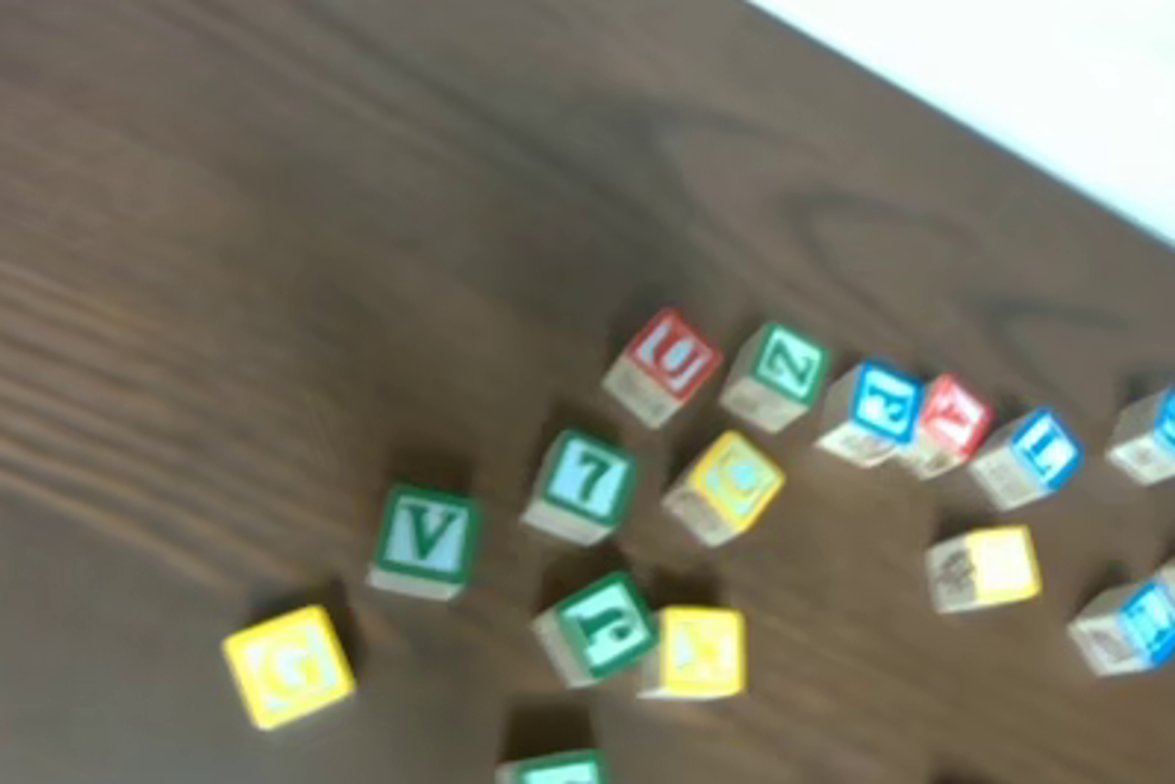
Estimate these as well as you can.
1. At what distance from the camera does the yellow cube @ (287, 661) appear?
That's 29.7 centimetres.
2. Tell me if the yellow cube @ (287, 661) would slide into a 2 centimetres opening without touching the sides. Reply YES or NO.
NO
